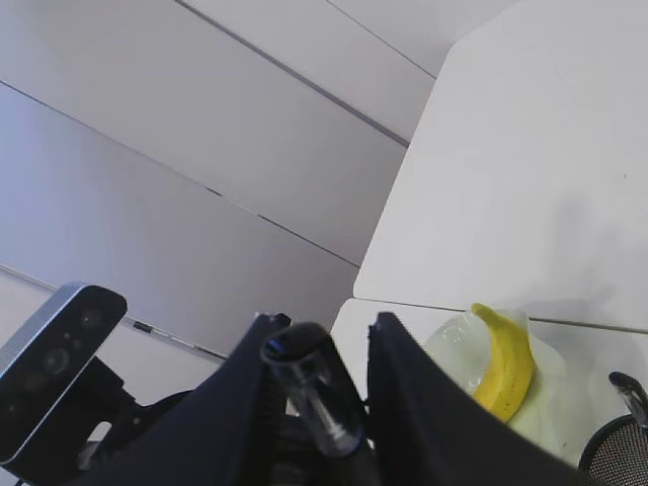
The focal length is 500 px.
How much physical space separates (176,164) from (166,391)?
0.610 metres

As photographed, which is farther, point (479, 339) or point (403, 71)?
point (403, 71)

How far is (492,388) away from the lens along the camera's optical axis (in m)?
0.499

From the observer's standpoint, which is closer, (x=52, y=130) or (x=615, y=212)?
(x=615, y=212)

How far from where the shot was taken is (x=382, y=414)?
99mm

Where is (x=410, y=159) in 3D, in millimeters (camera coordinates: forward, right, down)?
(1032, 175, -134)

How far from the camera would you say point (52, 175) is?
1.275m

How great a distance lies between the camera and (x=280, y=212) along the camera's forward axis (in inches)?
59.60

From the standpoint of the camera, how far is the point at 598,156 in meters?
0.577

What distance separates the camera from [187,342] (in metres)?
1.367

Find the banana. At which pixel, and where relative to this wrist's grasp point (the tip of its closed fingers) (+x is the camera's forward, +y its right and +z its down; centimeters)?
(507, 366), offset (36.5, 17.8, 11.3)

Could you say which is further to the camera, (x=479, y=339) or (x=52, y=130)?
(x=52, y=130)

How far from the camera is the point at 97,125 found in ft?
4.329

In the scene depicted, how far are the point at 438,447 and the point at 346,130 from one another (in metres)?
1.545

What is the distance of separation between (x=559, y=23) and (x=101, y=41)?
1095 millimetres

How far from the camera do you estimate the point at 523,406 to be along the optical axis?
1.639 ft

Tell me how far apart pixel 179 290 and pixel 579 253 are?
1084 mm

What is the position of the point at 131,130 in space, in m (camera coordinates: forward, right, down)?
(1.348, -0.526, -0.253)
